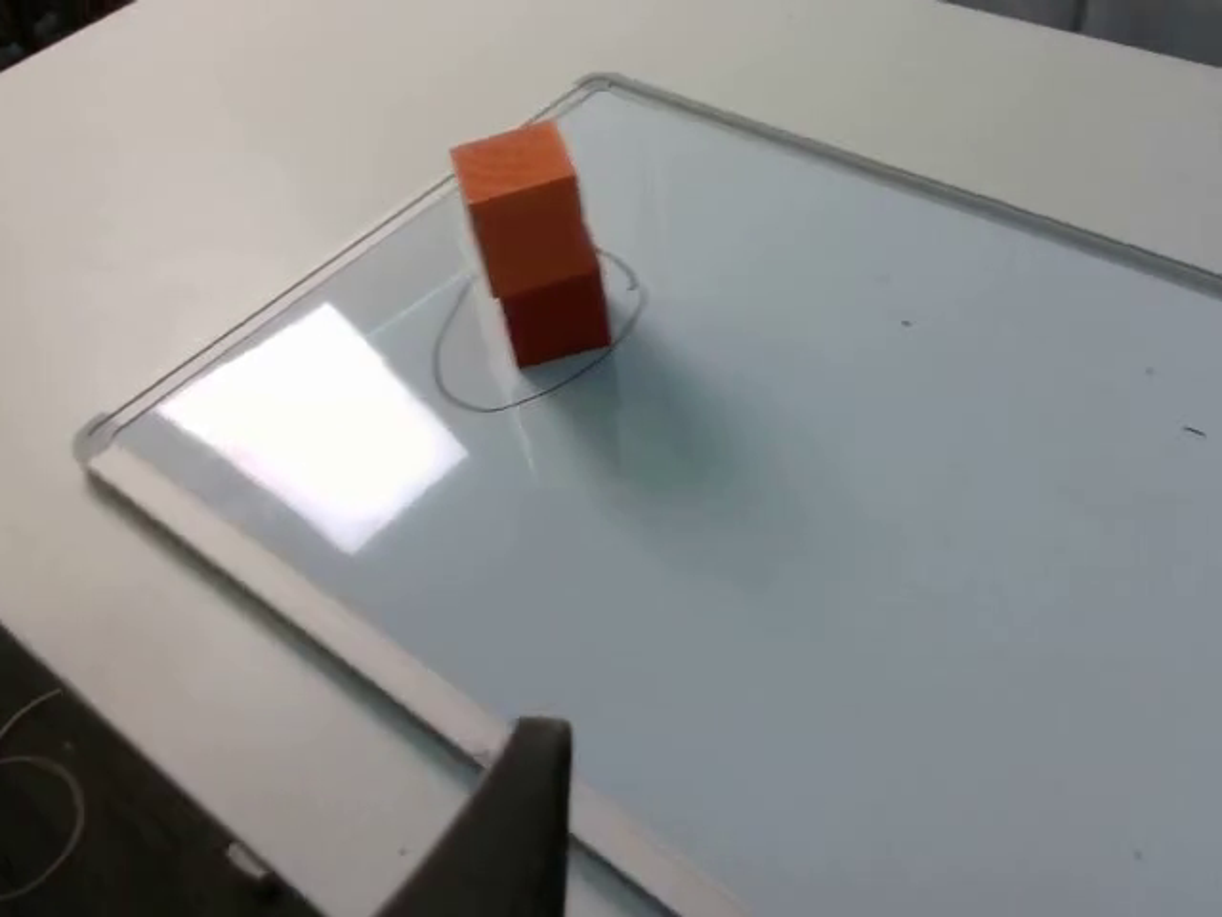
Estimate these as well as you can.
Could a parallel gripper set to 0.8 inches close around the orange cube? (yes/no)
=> no
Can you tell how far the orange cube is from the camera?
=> approx. 19.5 inches
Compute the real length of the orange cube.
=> approx. 4.3 inches
